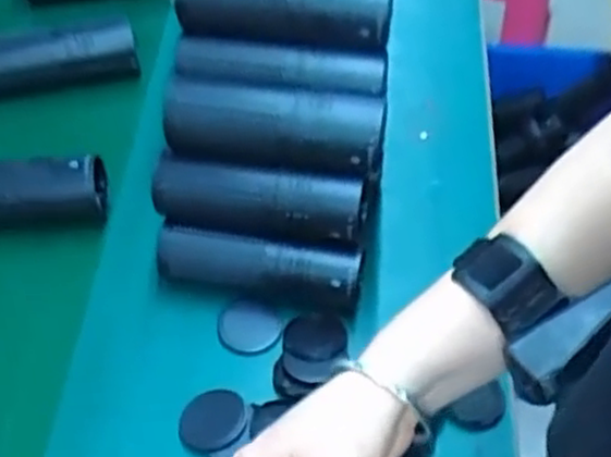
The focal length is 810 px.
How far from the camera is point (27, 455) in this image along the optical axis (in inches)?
25.09

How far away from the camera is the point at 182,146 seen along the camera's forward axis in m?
0.636

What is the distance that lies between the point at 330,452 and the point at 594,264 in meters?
0.156

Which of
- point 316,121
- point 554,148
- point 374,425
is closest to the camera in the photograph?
point 374,425

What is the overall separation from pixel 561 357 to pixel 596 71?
4.336 ft

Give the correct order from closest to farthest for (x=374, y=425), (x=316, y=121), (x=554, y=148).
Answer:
(x=374, y=425), (x=316, y=121), (x=554, y=148)

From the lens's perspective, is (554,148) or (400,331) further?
(554,148)

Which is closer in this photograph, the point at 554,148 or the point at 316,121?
the point at 316,121

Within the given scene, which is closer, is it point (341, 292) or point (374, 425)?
point (374, 425)

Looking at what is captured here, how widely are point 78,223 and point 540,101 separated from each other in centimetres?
103.3

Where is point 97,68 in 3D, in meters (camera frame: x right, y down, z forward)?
(-0.209, -0.159, 0.870)

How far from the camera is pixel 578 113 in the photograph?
1.494 meters

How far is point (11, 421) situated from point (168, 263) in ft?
0.581

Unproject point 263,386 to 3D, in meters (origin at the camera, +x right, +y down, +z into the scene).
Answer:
(-0.032, 0.122, 0.613)

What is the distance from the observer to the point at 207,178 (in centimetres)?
63.7

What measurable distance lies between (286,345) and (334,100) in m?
0.190

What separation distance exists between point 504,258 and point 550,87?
1216 millimetres

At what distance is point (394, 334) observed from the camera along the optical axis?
0.401 meters

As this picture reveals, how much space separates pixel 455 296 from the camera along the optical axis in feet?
1.302

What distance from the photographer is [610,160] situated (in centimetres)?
39.7

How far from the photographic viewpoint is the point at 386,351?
1.285ft

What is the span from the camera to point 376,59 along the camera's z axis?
2.112 ft

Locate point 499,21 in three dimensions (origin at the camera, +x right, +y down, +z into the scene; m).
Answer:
(0.463, -0.482, 1.973)
